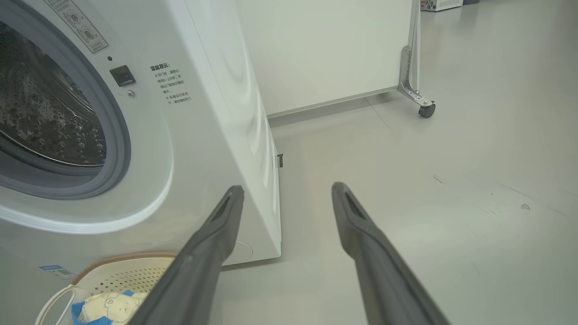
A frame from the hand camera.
Any idea how far the spot at (173, 46) is from the spot at (490, 171), in centimetres? Format: JSON

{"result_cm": 77.1}

distance from camera to the spot at (173, 46), in centimetres? Format: JSON

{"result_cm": 22.5}

What's the camera depth reading for the spot at (227, 199), in centimetres? Format: JSON

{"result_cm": 9.8}

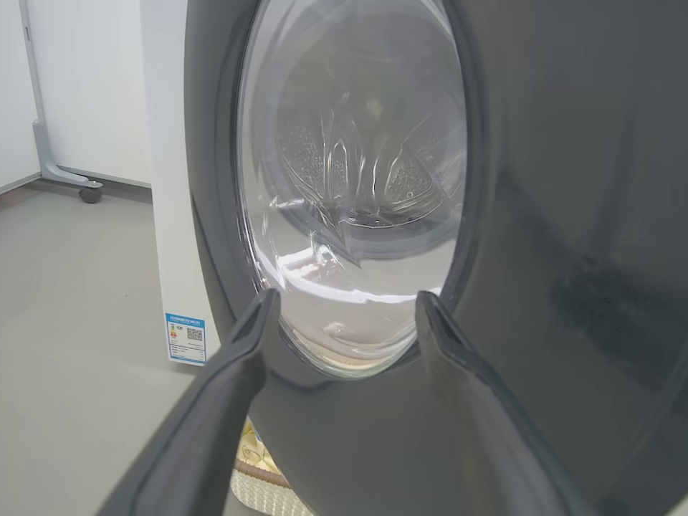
Any idea how far the spot at (163, 66) is from the spot at (108, 36), in centimetres? Format: JSON

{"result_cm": 72.3}

distance from camera to the spot at (19, 218), in centimetres? Format: JSON

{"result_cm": 93.9}

What's the camera depth reading for the spot at (64, 31), in centimetres? Format: JSON

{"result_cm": 85.6}

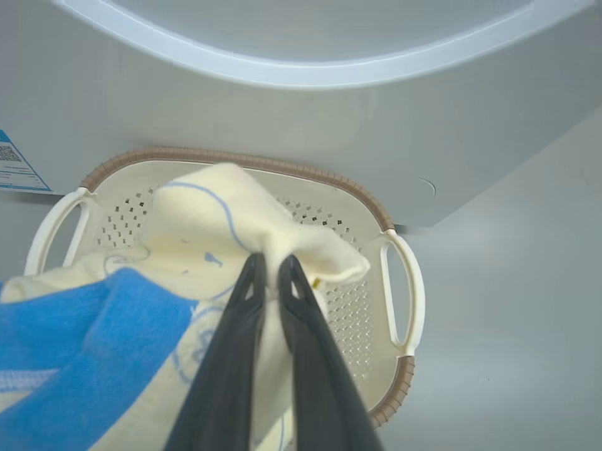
Any idea how far the spot at (561, 88) is from the spot at (501, 228), in centimetres? Format: JSON

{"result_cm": 35.5}

distance from camera to the spot at (282, 29), in centimetres? Format: JSON

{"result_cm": 20.2}

What's the camera depth reading for the spot at (335, 188), in centimetres? Format: JSON

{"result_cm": 30.7}

